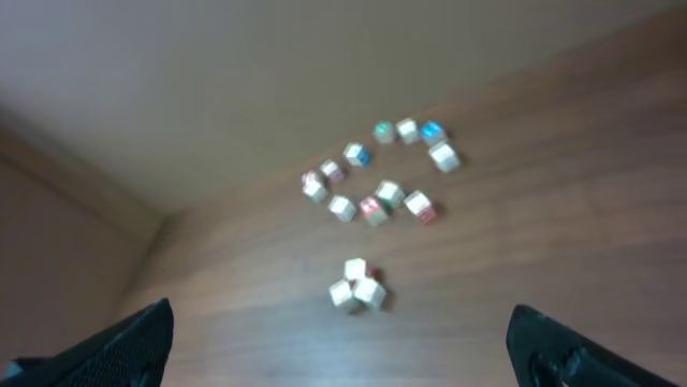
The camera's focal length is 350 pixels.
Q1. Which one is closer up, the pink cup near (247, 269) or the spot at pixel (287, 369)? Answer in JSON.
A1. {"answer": null}

Q2. Is the spot at pixel (440, 364) or is the pale wall near (214, 65) the farther one from the camera? Answer in JSON.
A2. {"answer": "pale wall near (214, 65)"}

Q3. what depth is the spot at pixel (139, 301) at
Answer in inches. Answer in JSON.
A3. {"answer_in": 35}

Q4. If I'm looking through this camera, how far away is the spot at pixel (73, 114) (inches)? Answer in JSON.
A4. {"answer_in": 33}

